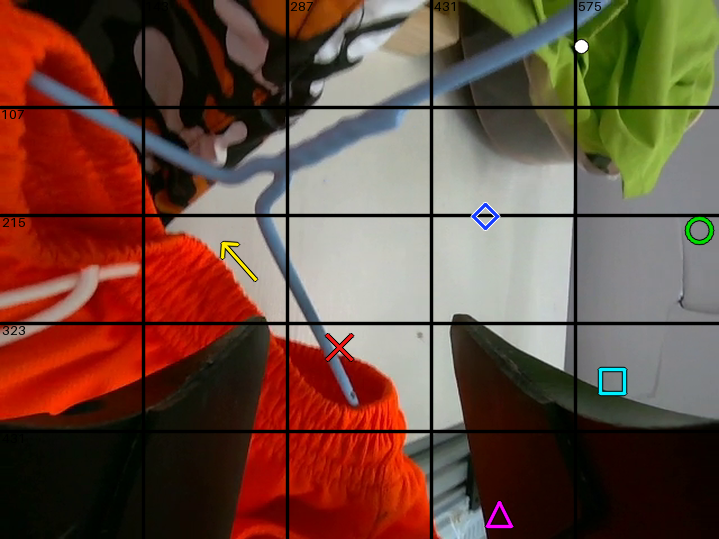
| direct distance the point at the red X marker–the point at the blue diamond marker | 26.5cm. |
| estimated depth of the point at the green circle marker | 69.4cm. |
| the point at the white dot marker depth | 35.6cm. |
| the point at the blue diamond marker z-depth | 51.2cm. |
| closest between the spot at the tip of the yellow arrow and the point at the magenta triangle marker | The point at the magenta triangle marker. |
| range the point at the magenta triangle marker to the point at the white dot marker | 38.5cm. |
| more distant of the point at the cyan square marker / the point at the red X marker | The point at the cyan square marker. |
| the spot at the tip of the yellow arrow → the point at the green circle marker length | 76.4cm. |
